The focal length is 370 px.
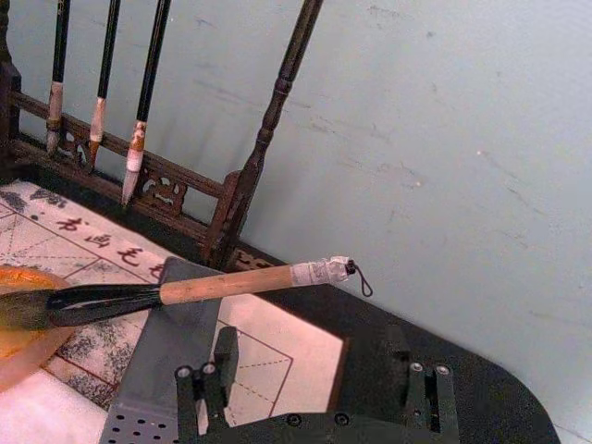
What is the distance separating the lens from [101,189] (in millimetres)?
336

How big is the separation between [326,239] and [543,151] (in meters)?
0.23

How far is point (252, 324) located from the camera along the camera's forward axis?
0.33 metres

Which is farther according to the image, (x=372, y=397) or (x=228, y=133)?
(x=228, y=133)

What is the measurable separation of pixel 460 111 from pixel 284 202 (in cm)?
20.7

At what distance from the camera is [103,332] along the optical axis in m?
0.27

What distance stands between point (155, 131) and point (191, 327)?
300mm

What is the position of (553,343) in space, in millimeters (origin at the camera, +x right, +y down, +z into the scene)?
(289, 135, 401)

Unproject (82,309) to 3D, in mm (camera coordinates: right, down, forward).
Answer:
(-126, 52, 216)

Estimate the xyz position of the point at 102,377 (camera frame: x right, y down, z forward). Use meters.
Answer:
(-0.127, 0.103, 0.239)

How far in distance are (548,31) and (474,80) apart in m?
0.06

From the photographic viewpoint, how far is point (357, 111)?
37.2 cm

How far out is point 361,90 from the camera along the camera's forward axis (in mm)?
364

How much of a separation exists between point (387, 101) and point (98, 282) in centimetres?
31.6

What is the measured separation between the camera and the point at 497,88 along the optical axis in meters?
0.33

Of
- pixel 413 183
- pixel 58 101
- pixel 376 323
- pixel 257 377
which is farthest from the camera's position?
pixel 376 323

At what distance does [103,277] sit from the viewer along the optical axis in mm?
319

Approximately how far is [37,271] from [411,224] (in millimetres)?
348

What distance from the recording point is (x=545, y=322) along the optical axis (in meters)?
0.40

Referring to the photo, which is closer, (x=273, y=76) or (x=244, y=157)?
(x=273, y=76)

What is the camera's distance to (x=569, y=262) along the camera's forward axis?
367 millimetres

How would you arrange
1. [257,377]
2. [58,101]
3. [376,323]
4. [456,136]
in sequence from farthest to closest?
[376,323] > [456,136] > [58,101] > [257,377]

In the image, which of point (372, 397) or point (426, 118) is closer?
point (372, 397)
